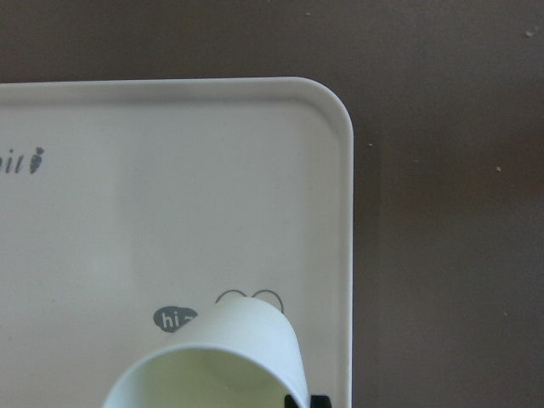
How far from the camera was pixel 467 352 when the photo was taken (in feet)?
0.73

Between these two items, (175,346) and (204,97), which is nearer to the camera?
(175,346)

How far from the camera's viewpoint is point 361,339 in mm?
229

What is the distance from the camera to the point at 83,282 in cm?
24.4

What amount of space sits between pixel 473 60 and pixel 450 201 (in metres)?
0.08

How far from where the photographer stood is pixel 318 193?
9.02 inches

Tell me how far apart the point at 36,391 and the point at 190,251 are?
0.14m

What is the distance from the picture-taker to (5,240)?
0.817ft

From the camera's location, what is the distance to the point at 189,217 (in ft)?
0.78

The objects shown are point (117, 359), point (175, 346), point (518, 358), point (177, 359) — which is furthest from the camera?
point (117, 359)

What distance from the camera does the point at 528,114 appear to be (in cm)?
21.9

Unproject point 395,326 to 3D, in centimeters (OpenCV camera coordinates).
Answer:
(7.1, 7.2, 22.7)

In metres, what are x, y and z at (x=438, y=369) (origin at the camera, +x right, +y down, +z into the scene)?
(0.094, 0.095, 0.225)

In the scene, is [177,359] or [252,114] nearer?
[177,359]

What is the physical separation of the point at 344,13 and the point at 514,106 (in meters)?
0.11

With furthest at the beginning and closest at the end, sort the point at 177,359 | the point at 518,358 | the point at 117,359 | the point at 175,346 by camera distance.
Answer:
1. the point at 117,359
2. the point at 518,358
3. the point at 177,359
4. the point at 175,346

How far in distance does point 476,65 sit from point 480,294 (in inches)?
5.09

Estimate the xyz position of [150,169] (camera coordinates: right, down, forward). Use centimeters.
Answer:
(-7.5, -2.0, 23.9)

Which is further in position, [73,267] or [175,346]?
[73,267]

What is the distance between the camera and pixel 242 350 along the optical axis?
157 millimetres

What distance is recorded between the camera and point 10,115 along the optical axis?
0.25 meters

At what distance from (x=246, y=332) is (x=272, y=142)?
109 millimetres

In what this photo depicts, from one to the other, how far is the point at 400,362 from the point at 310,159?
12.9cm
